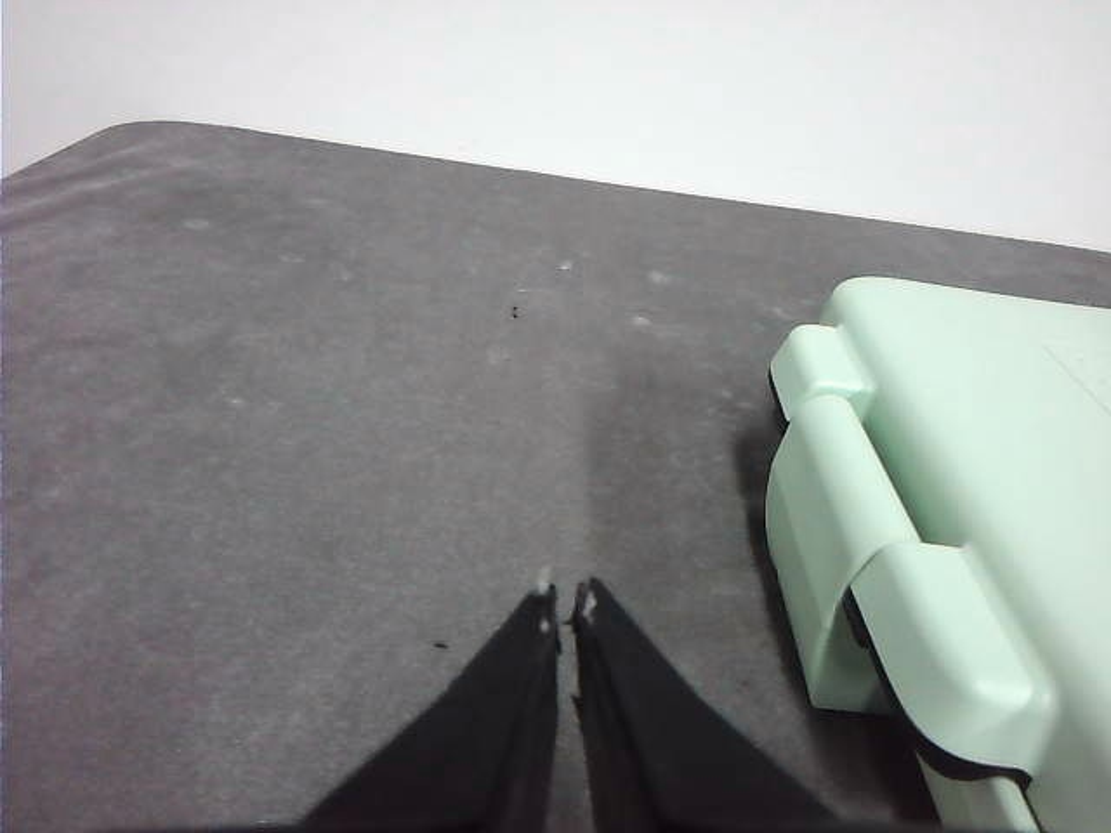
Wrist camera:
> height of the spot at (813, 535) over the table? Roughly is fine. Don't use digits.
Five centimetres.
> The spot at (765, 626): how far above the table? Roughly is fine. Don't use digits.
Zero centimetres.
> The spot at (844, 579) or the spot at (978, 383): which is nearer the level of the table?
The spot at (844, 579).
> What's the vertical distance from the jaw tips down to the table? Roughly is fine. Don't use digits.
Eleven centimetres.
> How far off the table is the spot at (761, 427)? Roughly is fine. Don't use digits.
Zero centimetres.
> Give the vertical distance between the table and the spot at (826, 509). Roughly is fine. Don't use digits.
Six centimetres.
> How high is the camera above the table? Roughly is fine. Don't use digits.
Twenty-one centimetres.
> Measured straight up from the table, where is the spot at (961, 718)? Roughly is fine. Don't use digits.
Seven centimetres.
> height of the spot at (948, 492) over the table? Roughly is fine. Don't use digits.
Eight centimetres.
